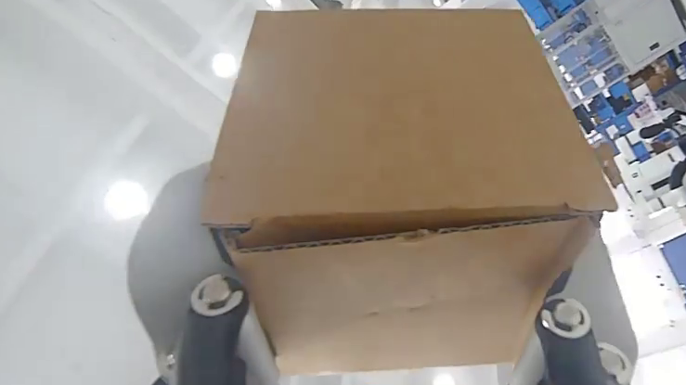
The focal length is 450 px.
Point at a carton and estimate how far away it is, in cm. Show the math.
Location: (398, 179)
Edges: (202, 197), (604, 180)
Apparent size = √((604 − 202)² + (197 − 180)²) = 402 px
True size ≈ 8.2 cm
Distance from the camera = focal length × true size ÷ apparent size = 450 × 8.2 ÷ 402 = 9.2 cm
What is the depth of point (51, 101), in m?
4.326
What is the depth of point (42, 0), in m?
4.415
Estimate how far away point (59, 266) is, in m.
4.270
